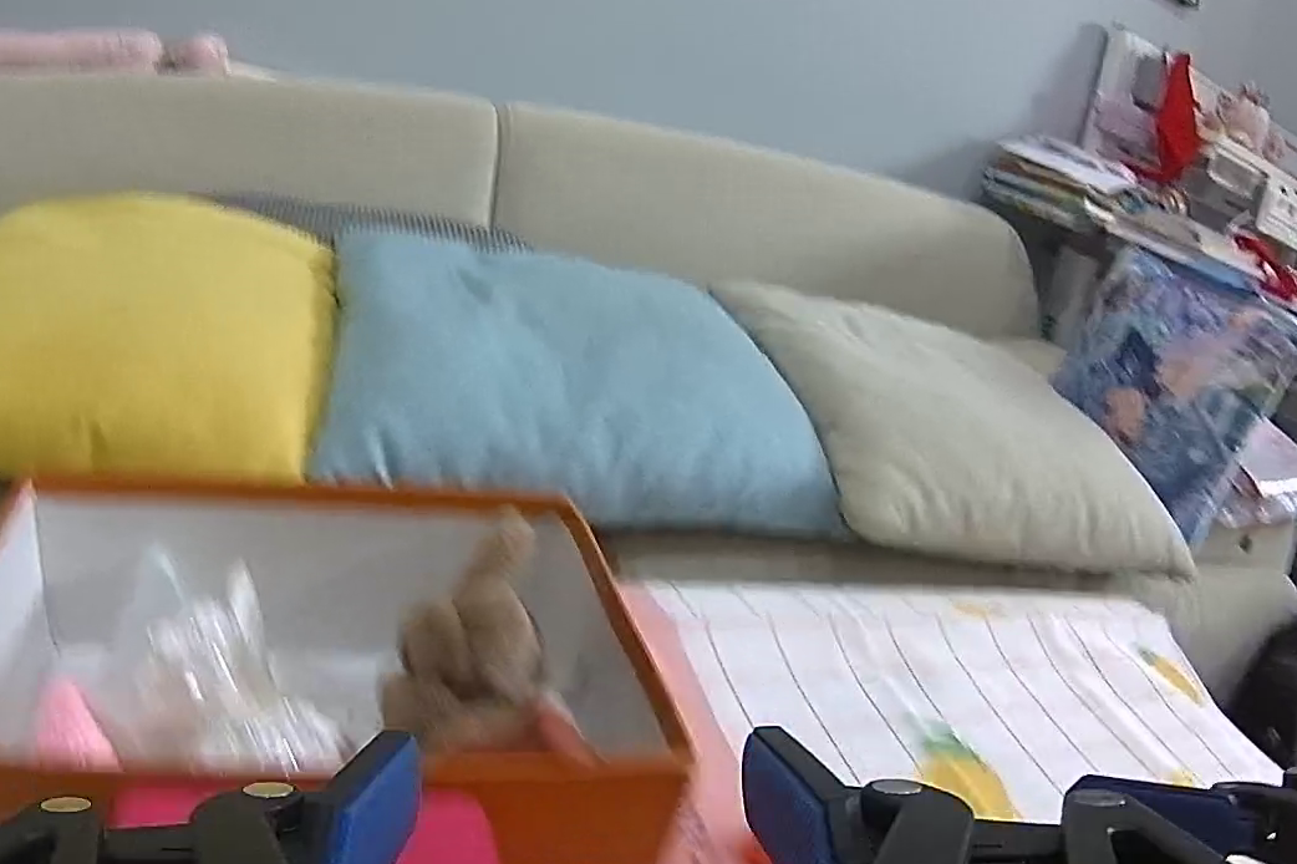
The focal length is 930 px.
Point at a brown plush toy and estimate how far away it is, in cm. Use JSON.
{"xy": [467, 687], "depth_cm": 34.5}
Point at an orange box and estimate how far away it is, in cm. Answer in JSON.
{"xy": [336, 564], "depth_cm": 48.5}
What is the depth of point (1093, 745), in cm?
57.5
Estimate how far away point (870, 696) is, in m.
0.58
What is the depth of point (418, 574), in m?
0.50
